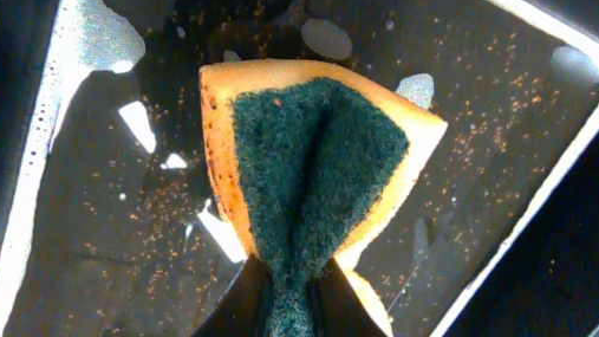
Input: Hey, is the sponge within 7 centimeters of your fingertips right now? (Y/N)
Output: Y.
